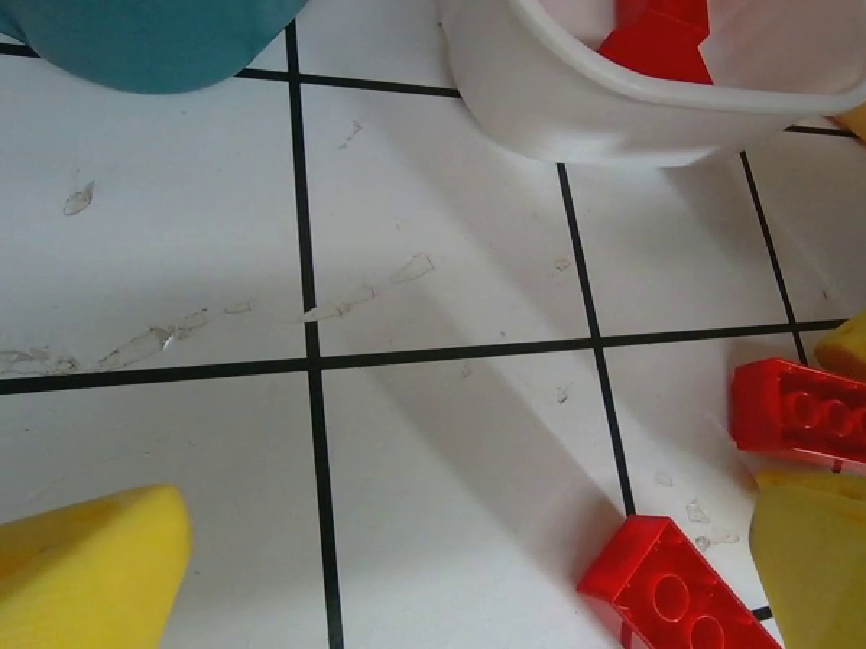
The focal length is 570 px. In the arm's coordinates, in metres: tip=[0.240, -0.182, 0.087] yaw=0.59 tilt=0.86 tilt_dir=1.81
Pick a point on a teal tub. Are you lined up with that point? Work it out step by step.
Teal tub: at (139, 23)
Going straight down, the gripper lands at: (366, 508)
Gap right in the picture ~ -0.071 m
Gap up in the picture ~ 0.110 m
Picture right, in the arm's axes = (cos(yaw), sin(yaw)) = (cos(0.59), sin(0.59)) = (0.831, 0.556)
Picture up, in the arm's axes = (-sin(yaw), cos(yaw)) = (-0.556, 0.831)
Move = gap right * picture right + gap up * picture up = -0.071 * (0.831, 0.556) + 0.110 * (-0.556, 0.831) = (-0.120, 0.052) m
Target = tip + move = (0.240, -0.182) + (-0.120, 0.052) = (0.120, -0.130) m
Length of the move = sqrt((-0.120)**2 + 0.052**2) = 0.131 m
Lined up (within 0.02 m)? 0.131 >= 0.02, so no
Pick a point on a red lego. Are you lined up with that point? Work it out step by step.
Red lego: at (651, 587)
Going straight down, the gripper lands at: (366, 508)
Gap right in the picture ~ 0.079 m
Gap up in the picture ~ -0.022 m
Picture right, in the arm's axes = (cos(yaw), sin(yaw)) = (cos(0.59), sin(0.59)) = (0.831, 0.556)
Picture up, in the arm's axes = (-sin(yaw), cos(yaw)) = (-0.556, 0.831)
Move = gap right * picture right + gap up * picture up = 0.079 * (0.831, 0.556) + (-0.022) * (-0.556, 0.831) = (0.078, 0.026) m
Target = tip + move = (0.240, -0.182) + (0.078, 0.026) = (0.318, -0.156) m
Length of the move = sqrt(0.078**2 + 0.026**2) = 0.082 m
Lined up (within 0.02 m)? 0.082 >= 0.02, so no
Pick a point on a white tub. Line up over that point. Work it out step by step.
White tub: at (795, 48)
Going straight down, the gripper lands at: (366, 508)
Gap right in the picture ~ 0.160 m
Gap up in the picture ~ 0.177 m
Picture right, in the arm's axes = (cos(yaw), sin(yaw)) = (cos(0.59), sin(0.59)) = (0.831, 0.556)
Picture up, in the arm's axes = (-sin(yaw), cos(yaw)) = (-0.556, 0.831)
Move = gap right * picture right + gap up * picture up = 0.160 * (0.831, 0.556) + 0.177 * (-0.556, 0.831) = (0.035, 0.236) m
Target = tip + move = (0.240, -0.182) + (0.035, 0.236) = (0.275, 0.054) m
Length of the move = sqrt(0.035**2 + 0.236**2) = 0.239 m
Lined up before the move (within 0.02 m)? 0.239 >= 0.02, so no
